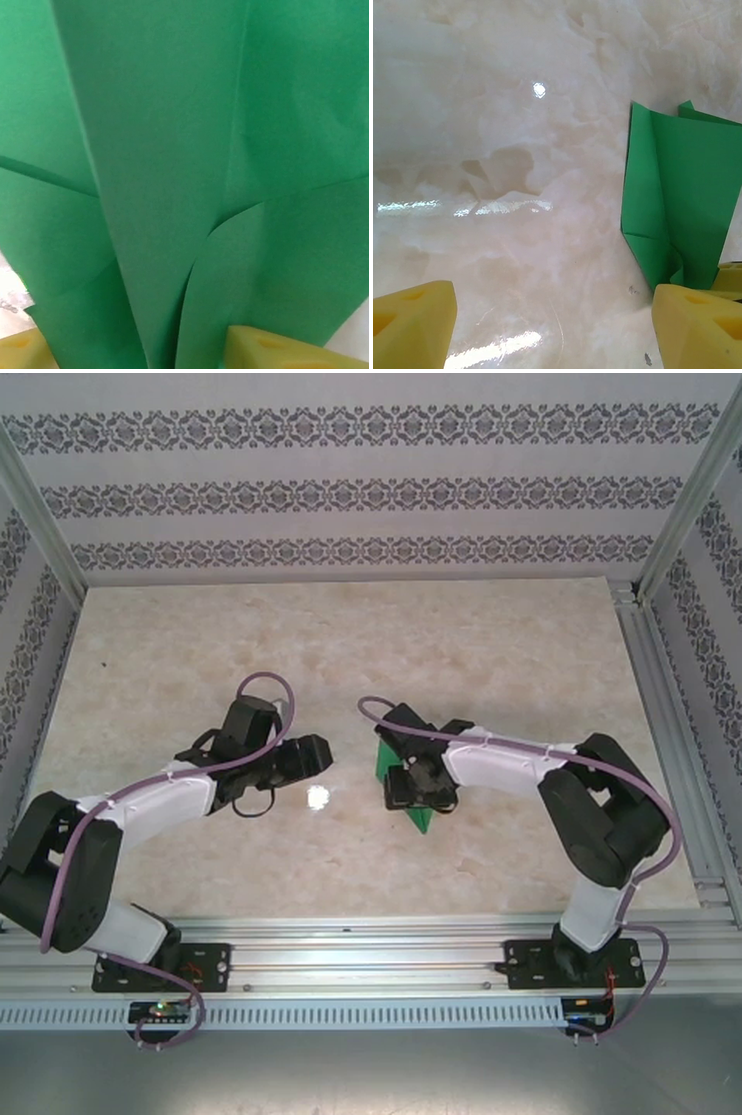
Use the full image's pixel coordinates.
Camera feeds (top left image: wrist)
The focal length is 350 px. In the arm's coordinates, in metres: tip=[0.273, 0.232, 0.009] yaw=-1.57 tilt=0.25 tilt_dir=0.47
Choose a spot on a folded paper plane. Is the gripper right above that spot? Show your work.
Folded paper plane: pixel (151, 130)
Going straight down, the gripper lands at: (145, 341)
Gap right in the picture ≈ 0.003 m
Gap up in the picture ≈ 0.056 m
Picture right, in the arm's axes = (cos(yaw), sin(yaw)) = (cos(-1.57), sin(-1.57)) = (0.001, -1.000)
Picture up, in the arm's axes = (-sin(yaw), cos(yaw)) = (1.000, 0.001)
Move = gap right × picture right + gap up × picture up = 0.003 × (0.001, -1.000) + 0.056 × (1.000, 0.001) = (0.056, -0.003) m
Target = tip + move = (0.273, 0.232) + (0.056, -0.003) = (0.329, 0.229) m
Distance to move = √(0.056² + (-0.003)²) = 0.056 m
Lined up (within 0.02 m)? 0.056 ≥ 0.02, so no
